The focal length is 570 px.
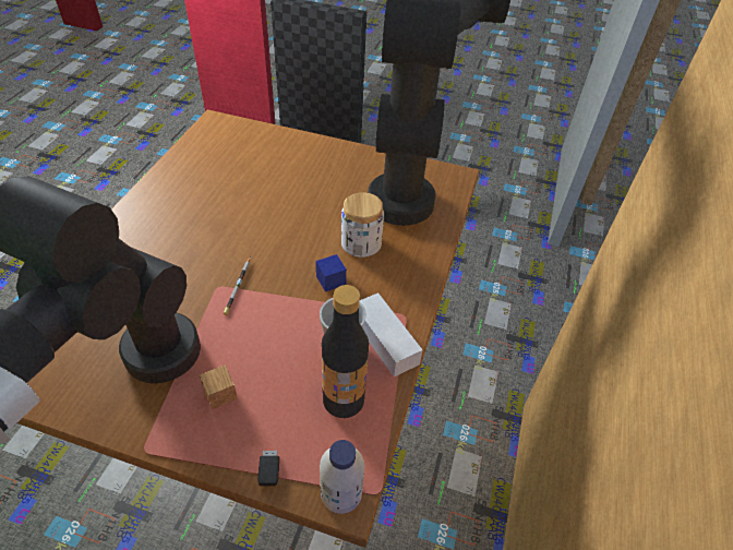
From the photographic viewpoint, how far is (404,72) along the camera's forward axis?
2.904 ft

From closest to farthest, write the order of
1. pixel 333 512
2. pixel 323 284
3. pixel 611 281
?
pixel 333 512, pixel 323 284, pixel 611 281

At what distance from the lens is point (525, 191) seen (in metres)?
2.489

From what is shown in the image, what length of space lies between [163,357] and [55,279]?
0.255m

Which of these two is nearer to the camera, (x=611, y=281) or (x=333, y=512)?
(x=333, y=512)

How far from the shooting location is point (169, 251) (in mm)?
1008

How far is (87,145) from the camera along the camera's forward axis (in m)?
2.578

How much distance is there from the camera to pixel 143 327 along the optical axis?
0.762 m

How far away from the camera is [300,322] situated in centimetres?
91.1

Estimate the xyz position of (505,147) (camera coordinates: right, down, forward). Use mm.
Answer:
(658, -601, 2706)

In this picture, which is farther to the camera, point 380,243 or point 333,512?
point 380,243

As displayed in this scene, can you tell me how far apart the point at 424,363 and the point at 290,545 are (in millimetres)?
684

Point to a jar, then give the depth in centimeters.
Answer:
(362,224), 95.9 centimeters

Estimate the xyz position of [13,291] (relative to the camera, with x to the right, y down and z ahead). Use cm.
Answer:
(-123.4, 5.9, 198.6)

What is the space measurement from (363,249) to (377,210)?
78 mm

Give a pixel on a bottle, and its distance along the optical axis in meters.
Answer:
(341, 477), 0.649 meters

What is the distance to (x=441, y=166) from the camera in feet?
3.973

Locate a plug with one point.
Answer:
(268, 468)

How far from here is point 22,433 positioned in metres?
1.635

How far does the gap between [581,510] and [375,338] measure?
423mm
